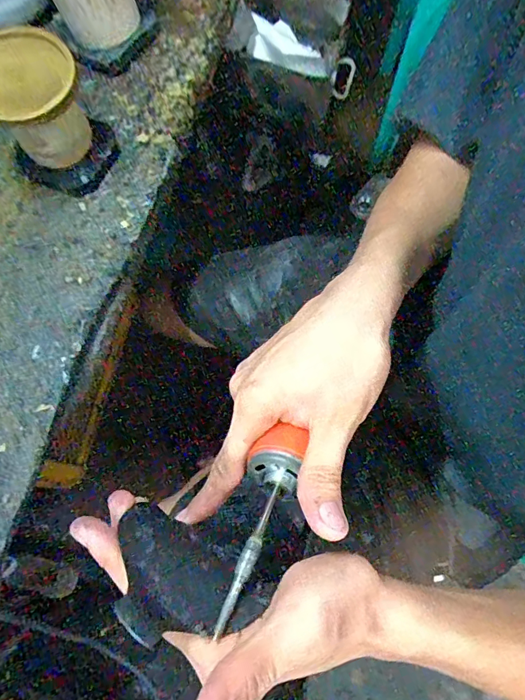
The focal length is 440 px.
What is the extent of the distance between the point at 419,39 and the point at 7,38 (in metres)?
0.823

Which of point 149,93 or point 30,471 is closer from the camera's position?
point 30,471

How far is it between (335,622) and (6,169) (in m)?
0.519

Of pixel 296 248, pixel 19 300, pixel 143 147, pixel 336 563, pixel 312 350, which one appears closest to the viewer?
pixel 336 563

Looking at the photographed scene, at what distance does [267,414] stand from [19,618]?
1.004 feet

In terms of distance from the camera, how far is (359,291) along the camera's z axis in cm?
25.8

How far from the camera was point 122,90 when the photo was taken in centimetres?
50.6

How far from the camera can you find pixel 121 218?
45.7 cm

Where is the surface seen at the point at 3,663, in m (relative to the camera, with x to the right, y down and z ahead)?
(-0.212, 0.260, 0.352)

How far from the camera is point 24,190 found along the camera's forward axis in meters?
0.474

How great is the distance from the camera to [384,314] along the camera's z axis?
0.252 m

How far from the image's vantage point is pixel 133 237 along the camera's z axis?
45.3 centimetres

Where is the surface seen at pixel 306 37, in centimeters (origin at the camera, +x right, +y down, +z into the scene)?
(7.6, -49.8, 75.2)

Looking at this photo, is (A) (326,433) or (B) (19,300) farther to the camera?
(B) (19,300)

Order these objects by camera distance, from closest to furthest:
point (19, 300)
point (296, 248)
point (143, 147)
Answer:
1. point (19, 300)
2. point (143, 147)
3. point (296, 248)

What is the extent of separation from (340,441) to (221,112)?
1.522ft

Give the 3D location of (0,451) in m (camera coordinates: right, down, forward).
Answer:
(-0.219, 0.088, 0.375)

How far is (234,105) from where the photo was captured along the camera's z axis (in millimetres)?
571

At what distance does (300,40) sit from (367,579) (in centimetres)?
81.0

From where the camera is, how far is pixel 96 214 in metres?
0.459

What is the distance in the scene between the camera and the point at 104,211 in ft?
1.512

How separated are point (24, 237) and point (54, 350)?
0.432ft

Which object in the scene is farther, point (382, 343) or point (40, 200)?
point (40, 200)
